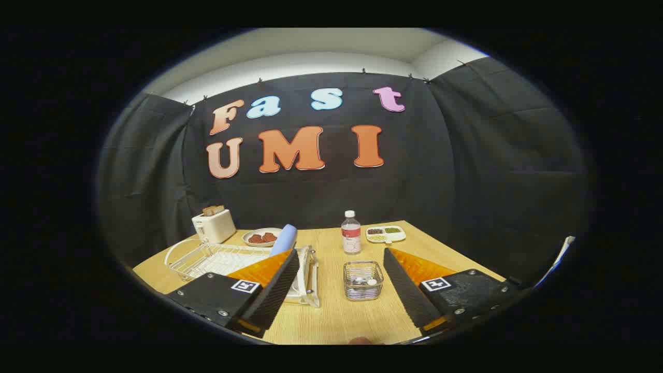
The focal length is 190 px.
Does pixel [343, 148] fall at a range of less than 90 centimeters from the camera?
Yes.
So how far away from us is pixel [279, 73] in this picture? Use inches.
25.8 inches.
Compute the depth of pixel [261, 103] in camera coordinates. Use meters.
0.678 meters.
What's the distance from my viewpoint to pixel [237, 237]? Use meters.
0.721 meters.
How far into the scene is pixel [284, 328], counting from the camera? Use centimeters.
26.5 centimeters.
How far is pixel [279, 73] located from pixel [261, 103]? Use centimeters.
20.7 centimeters.
